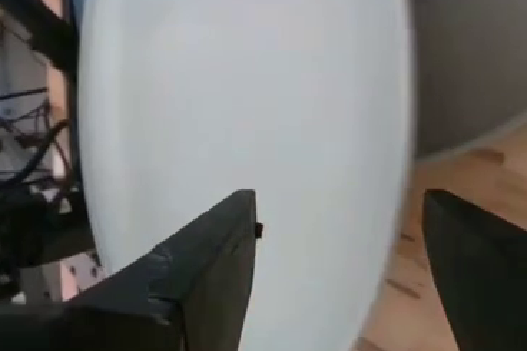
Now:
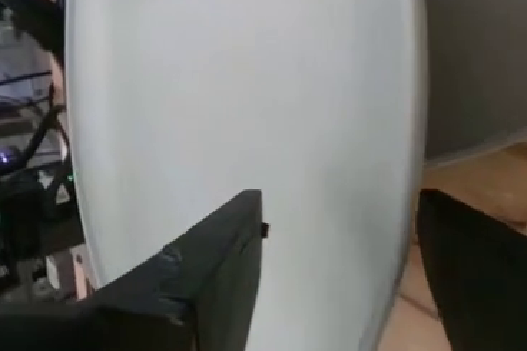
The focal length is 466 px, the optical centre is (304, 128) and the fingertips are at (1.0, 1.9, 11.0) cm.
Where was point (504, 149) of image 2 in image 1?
[466, 153]
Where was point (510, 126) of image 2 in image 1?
[475, 131]
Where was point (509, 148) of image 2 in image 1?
[470, 152]
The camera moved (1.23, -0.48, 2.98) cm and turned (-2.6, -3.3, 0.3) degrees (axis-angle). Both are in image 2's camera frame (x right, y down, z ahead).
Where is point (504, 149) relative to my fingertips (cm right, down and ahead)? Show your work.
In image 1: (466, 153)
Lens distortion: small
Corrected for the turn = (466, 153) rotated by (2.6, 3.3, -0.3) degrees = (497, 131)
Parallax in y = 131 - 149 = -18 px
Pixels from centre = 131 - 128 = 3 px
Depth = (focal length * move down - pixels from centre * move ahead) / parallax = (466 * (-0.48) - 3 * 2.98) / (-18) = (-223.68 - 8.94) / (-18) = -232.62 / (-18) = 12.9 cm
Right of the camera = (x - centre x) * depth / focal length = (504 - 304) * 12.9 / 466 = 5.5 cm
Down from the camera = (y - centre y) * depth / focal length = (149 - 128) * 12.9 / 466 = 0.6 cm
Offset = (right, down, depth) - fingertips = (5.5, 0.6, 12.9) - (1.0, 1.9, 11.0) = (4.5, -1.3, 1.9) cm
Between the fingers? no
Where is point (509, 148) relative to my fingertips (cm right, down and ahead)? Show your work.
In image 1: (470, 152)
Lens distortion: small
Corrected for the turn = (470, 152) rotated by (2.6, 3.3, -0.3) degrees = (501, 130)
Parallax in y = 130 - 148 = -18 px
Pixels from centre = 130 - 128 = 2 px
Depth = (focal length * move down - pixels from centre * move ahead) / parallax = (466 * (-0.48) - 2 * 2.98) / (-18) = (-223.68 - 5.96) / (-18) = -229.64 / (-18) = 12.8 cm
Right of the camera = (x - centre x) * depth / focal length = (509 - 304) * 12.8 / 466 = 5.6 cm
Down from the camera = (y - centre y) * depth / focal length = (148 - 128) * 12.8 / 466 = 0.5 cm
Offset = (right, down, depth) - fingertips = (5.6, 0.5, 12.8) - (1.0, 1.9, 11.0) = (4.6, -1.4, 1.8) cm
Between the fingers? no
